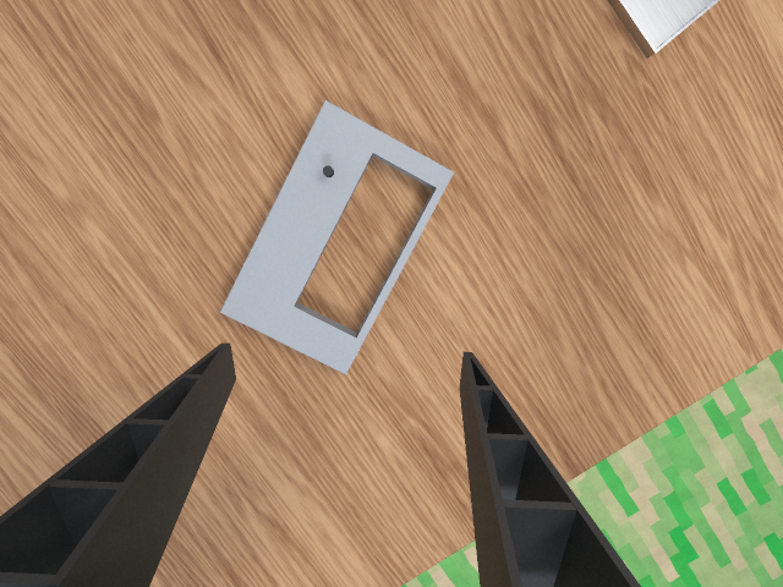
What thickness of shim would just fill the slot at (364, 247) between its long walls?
about 4.5 centimetres

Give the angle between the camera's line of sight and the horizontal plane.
about 81°

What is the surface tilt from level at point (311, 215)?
about 0°

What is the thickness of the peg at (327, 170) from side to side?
about 0.6 centimetres

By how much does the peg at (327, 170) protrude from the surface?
about 1.0 centimetres

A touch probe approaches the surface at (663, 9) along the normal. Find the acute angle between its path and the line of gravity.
about 0°

